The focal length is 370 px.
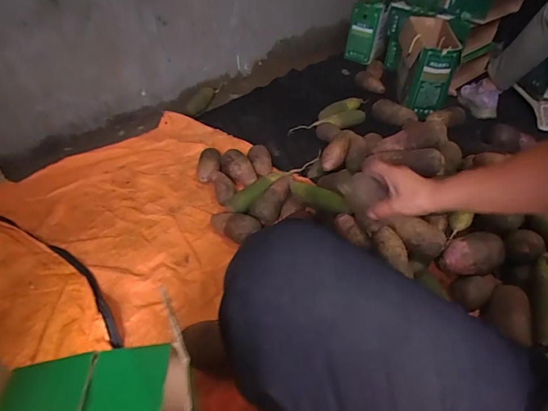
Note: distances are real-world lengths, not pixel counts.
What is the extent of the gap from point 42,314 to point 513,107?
163.9 centimetres

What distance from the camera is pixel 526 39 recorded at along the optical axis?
46.49 inches

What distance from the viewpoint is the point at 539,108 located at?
140.4 cm

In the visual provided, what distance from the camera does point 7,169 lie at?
115.0cm

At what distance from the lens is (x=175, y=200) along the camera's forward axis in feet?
3.421

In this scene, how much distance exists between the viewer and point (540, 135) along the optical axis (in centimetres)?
144.5

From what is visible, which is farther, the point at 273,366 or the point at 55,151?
the point at 55,151

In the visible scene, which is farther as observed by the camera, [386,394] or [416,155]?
[416,155]

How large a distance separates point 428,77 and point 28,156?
1.360 m

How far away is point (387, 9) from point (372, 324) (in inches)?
73.21

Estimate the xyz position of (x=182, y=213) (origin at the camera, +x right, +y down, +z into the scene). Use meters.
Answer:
(-0.246, 0.021, 1.003)

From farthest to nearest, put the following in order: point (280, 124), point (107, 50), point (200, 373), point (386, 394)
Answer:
point (280, 124) → point (107, 50) → point (200, 373) → point (386, 394)

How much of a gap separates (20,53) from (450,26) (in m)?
1.603

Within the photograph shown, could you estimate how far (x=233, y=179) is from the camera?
1082 mm

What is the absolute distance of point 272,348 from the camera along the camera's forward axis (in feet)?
0.978

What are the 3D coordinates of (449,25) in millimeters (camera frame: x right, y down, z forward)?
(752, -771, 1586)

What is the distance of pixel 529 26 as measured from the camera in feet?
3.794

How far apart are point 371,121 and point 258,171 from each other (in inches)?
21.06

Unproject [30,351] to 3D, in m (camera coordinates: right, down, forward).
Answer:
(-0.453, 0.271, 0.688)

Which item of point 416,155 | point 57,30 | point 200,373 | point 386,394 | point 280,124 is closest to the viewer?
point 386,394

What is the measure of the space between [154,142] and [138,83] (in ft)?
0.776

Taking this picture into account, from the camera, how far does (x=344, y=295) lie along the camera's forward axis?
298 millimetres

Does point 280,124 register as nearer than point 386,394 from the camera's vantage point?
No
